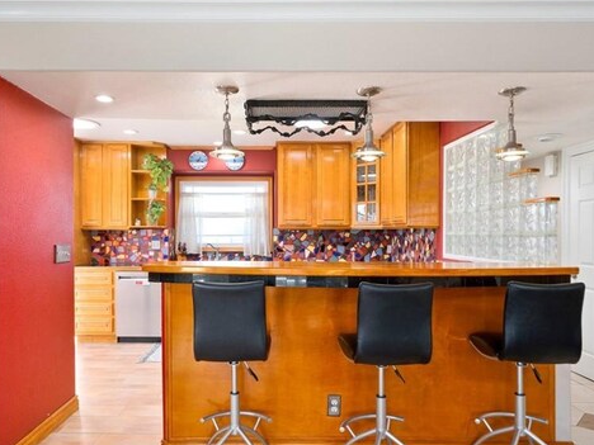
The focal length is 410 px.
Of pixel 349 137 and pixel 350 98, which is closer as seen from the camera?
pixel 350 98

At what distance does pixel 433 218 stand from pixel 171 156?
11.5 ft

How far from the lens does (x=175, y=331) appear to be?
2437mm

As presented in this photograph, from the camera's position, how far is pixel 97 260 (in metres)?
5.37

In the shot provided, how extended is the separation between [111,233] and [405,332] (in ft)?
15.0

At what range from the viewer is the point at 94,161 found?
16.8ft

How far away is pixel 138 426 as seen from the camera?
2767 millimetres

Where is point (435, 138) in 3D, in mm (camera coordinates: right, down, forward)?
(1485, -892, 4530)

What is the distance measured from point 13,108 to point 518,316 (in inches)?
119

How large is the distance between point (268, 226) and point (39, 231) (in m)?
3.41

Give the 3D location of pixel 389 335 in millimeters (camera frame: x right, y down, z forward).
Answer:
(456, 566, 2046)

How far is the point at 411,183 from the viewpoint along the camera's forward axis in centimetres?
443

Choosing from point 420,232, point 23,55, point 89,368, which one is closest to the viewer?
point 23,55

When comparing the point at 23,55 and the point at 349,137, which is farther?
the point at 349,137

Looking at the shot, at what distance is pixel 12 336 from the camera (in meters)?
2.26

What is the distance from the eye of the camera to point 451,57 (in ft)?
7.54

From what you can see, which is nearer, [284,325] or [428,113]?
[284,325]

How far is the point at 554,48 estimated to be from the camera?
2324 mm

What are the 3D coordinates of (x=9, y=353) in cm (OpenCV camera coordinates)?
(-166, 75, 223)

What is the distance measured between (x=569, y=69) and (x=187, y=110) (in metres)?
2.30

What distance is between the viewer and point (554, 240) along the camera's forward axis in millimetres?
3720

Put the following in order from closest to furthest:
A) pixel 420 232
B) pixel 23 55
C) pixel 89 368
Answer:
pixel 23 55, pixel 89 368, pixel 420 232

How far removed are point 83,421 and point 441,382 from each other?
2490mm
